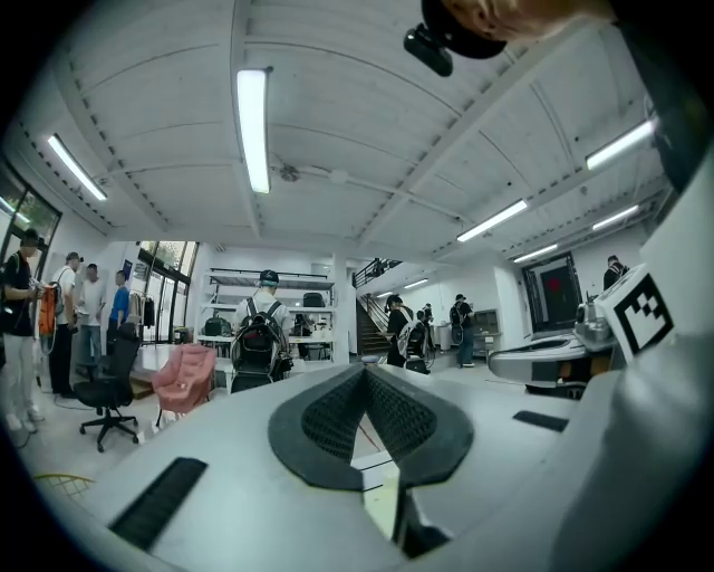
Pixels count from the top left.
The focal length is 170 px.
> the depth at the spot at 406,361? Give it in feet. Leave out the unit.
5.5
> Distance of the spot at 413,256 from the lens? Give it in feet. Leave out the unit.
12.7
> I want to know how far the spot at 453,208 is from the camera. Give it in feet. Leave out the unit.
7.7
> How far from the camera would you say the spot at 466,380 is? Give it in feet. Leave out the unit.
8.4
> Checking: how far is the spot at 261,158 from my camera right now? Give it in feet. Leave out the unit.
3.6
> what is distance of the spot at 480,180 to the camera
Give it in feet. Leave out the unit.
5.7
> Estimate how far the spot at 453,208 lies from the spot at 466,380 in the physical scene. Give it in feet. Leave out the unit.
10.0
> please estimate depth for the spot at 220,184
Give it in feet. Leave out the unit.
5.2
